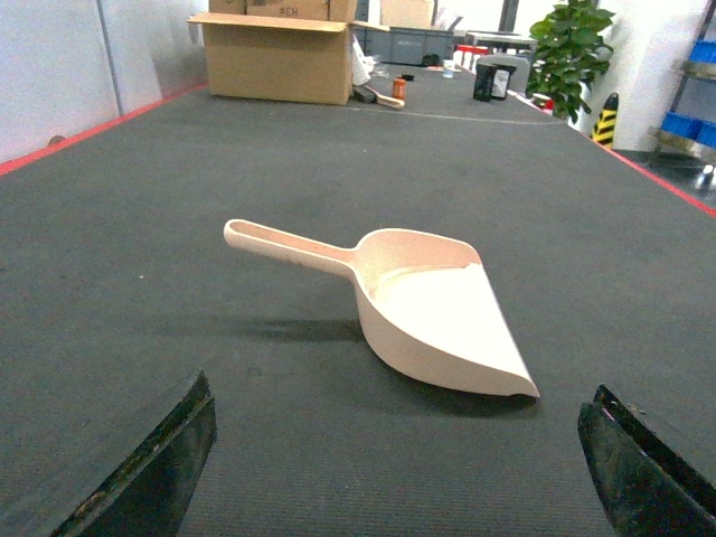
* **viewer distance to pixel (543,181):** 91.7 cm
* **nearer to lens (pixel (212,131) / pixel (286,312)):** pixel (286,312)
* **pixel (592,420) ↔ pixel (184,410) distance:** 8.6 cm
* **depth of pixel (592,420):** 9.9 cm
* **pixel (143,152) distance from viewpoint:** 98.2 cm
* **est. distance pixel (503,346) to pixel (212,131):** 104.1 cm
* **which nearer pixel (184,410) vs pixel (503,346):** pixel (184,410)
